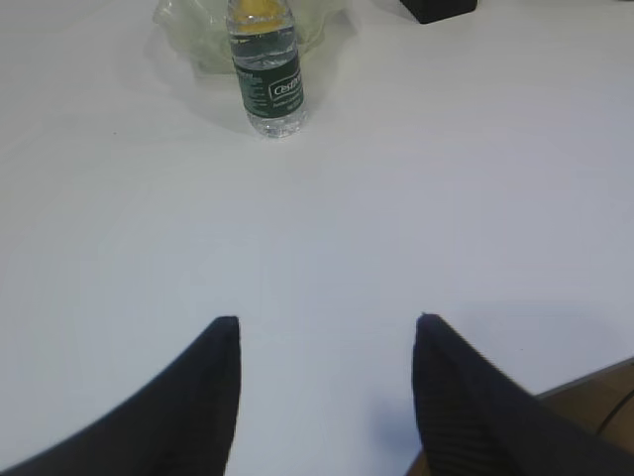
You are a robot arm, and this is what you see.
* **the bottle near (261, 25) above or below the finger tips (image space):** above
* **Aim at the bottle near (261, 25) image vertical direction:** up
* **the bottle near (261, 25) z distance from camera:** 40.0 centimetres
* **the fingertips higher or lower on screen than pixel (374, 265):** lower
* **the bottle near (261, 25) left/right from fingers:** 5.1 centimetres to the left
